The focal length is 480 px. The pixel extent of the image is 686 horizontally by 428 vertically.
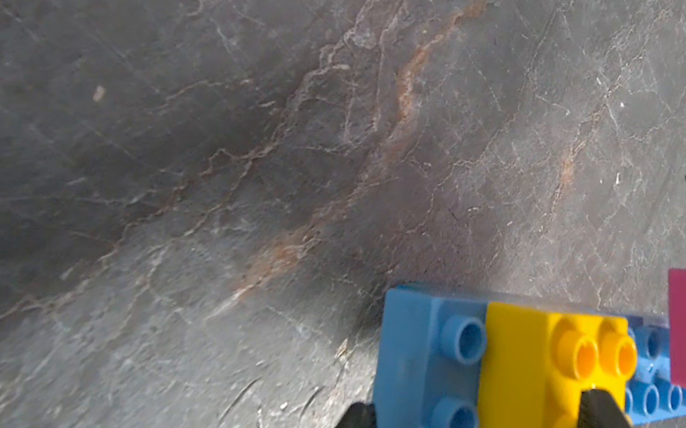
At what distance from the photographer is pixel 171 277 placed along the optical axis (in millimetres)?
154

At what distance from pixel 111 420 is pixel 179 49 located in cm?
9.5

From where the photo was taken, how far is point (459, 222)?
205mm

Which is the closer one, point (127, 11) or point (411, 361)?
point (411, 361)

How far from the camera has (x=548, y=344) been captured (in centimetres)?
9.4

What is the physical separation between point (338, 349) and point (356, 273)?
0.082 ft

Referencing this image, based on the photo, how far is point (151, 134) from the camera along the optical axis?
0.15 meters

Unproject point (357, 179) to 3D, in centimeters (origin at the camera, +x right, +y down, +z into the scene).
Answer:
(0.7, -1.2, 18.1)

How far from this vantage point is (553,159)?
23.7 cm

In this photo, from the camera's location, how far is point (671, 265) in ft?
0.99

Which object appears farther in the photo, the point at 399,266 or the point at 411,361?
the point at 399,266

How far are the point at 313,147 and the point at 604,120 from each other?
19.4 centimetres

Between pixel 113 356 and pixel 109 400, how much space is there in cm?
1.0

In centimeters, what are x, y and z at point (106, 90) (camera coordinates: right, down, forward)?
(-6.0, -3.2, 14.6)

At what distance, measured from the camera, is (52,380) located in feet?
0.47

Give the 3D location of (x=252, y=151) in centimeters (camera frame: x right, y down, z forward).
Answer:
(-2.7, -2.0, 16.4)

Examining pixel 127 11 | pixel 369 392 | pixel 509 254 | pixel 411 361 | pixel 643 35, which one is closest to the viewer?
pixel 411 361

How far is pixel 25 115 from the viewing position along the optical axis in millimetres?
139

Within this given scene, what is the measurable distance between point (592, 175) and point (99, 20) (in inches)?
9.38

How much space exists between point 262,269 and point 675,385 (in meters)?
0.13

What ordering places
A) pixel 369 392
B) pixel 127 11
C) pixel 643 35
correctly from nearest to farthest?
1. pixel 127 11
2. pixel 369 392
3. pixel 643 35

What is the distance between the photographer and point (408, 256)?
0.19 m

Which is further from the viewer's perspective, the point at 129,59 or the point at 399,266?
the point at 399,266
